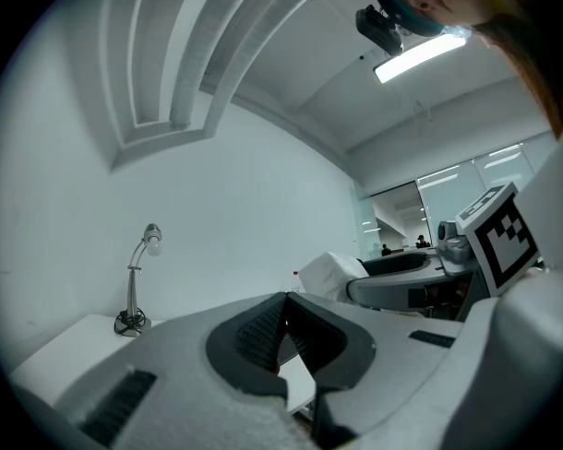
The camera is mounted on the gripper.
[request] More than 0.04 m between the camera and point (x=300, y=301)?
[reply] yep
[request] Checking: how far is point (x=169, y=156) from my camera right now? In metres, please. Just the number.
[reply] 0.63
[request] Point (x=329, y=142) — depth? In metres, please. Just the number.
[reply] 2.23
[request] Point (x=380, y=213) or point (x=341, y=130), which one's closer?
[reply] point (x=341, y=130)
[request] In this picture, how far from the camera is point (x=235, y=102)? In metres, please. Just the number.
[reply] 1.17
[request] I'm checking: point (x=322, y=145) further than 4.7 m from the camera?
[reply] nope
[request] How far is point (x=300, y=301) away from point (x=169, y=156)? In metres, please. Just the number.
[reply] 0.97
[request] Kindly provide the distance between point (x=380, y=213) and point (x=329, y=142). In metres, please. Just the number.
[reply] 2.13
